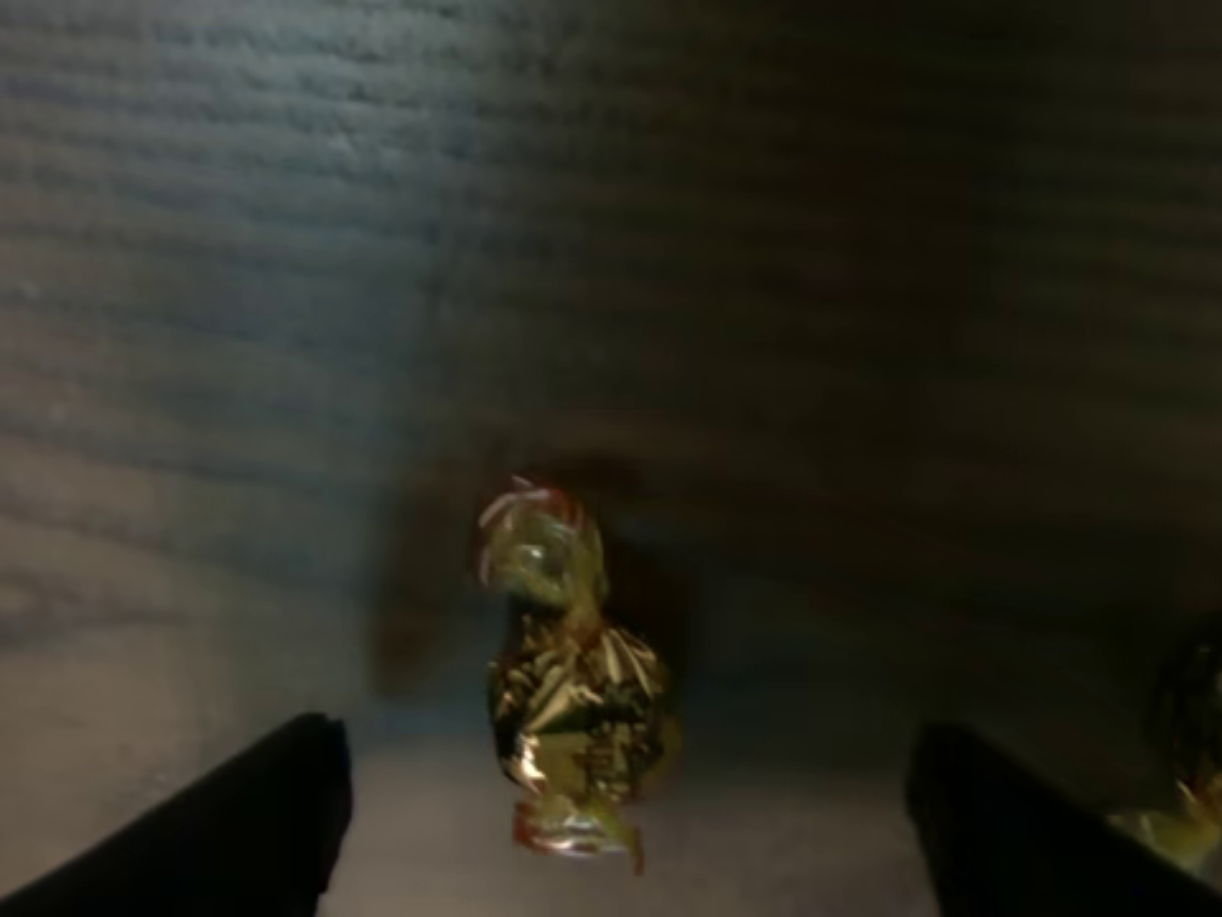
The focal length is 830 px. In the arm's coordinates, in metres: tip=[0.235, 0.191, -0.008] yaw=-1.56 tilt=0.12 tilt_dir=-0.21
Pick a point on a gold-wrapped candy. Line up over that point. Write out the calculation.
Gold-wrapped candy: at (574, 694)
Where the gripper would land: (648, 714)
Error right in the image ≈ -0.008 m
Error up in the image ≈ 0.006 m
Image right, in the arm's axes = (cos(yaw), sin(yaw)) = (cos(-1.56), sin(-1.56)) = (0.011, -1.000)
Image up, in the arm's axes = (-sin(yaw), cos(yaw)) = (1.000, 0.011)
Move = error right × image right + error up × image up = -0.008 × (0.011, -1.000) + 0.006 × (1.000, 0.011) = (0.006, 0.008) m
New position = tip + move = (0.235, 0.191) + (0.006, 0.008) = (0.241, 0.199) m
Distance to move = √(0.006² + 0.008²) = 0.010 m
Lined up before moving (within 0.02 m)? 0.010 < 0.02, so yes
